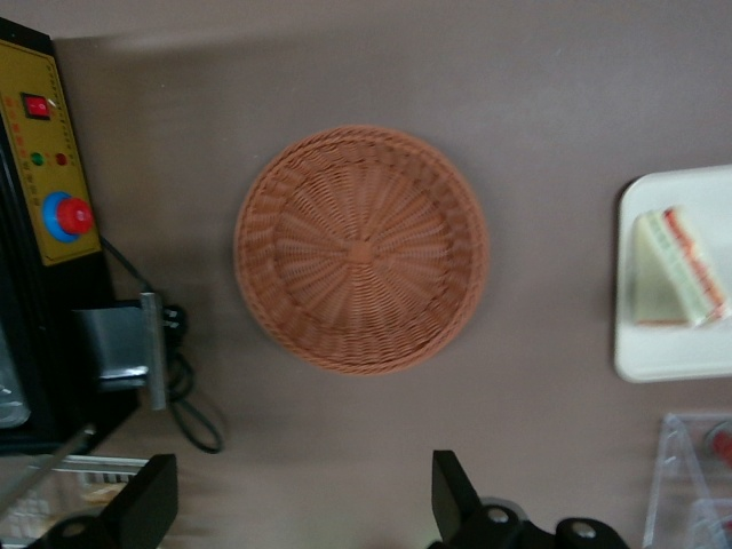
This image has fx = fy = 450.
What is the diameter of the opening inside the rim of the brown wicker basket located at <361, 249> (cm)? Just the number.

27.4

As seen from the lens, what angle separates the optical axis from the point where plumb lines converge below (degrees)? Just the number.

14

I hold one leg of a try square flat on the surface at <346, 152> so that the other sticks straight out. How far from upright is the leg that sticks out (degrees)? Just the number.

60

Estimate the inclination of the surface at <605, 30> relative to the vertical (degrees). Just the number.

90

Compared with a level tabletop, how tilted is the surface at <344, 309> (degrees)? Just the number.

1

